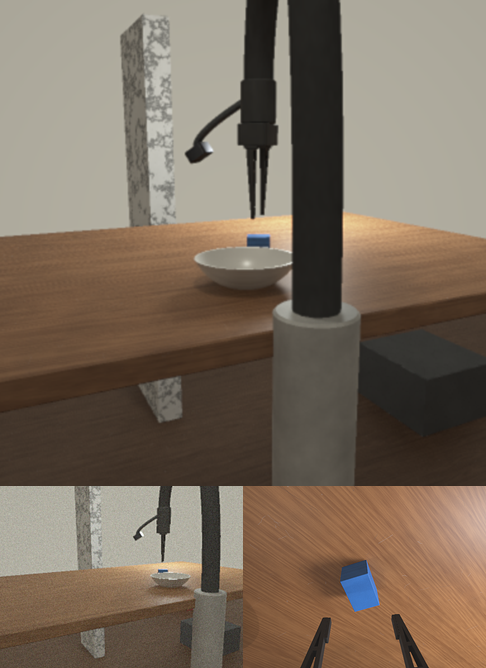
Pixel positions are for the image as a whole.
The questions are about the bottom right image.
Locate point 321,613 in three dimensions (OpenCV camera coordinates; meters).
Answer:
(-0.055, 0.046, 0.220)

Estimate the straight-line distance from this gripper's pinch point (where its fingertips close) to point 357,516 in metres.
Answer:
0.092

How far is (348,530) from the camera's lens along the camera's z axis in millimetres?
166

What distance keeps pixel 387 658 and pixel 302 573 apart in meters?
0.193

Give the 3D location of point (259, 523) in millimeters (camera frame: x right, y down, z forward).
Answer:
(-96, -49, 158)

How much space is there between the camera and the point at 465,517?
16.4cm

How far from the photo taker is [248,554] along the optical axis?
174mm

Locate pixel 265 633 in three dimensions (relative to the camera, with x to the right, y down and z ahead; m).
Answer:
(-0.135, 0.076, 0.235)

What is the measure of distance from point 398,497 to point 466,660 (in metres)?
0.291

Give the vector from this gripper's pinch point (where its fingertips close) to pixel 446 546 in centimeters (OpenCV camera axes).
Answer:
(8.8, -6.6, 3.7)

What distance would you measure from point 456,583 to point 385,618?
98mm

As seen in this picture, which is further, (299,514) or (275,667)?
(275,667)

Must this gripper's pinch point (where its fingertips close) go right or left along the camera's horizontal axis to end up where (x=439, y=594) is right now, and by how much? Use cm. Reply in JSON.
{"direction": "right", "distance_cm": 9.5}

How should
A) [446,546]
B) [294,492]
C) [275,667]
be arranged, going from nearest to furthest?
[294,492]
[446,546]
[275,667]

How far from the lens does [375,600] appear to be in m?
0.176

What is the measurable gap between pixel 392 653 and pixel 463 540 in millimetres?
194

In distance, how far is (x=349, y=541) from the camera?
0.171m

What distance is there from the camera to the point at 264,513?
0.154 meters

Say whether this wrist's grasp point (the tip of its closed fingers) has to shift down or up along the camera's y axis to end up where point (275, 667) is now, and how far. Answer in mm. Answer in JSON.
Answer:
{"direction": "down", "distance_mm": 113}

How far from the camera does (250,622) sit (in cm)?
22.3

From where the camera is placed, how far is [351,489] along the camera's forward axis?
14.7 centimetres

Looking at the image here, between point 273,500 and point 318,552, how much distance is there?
59 mm

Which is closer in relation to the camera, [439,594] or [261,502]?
[261,502]

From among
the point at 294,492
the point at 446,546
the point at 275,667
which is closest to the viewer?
the point at 294,492

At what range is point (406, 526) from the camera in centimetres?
16.6

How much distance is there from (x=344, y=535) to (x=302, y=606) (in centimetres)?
10.6
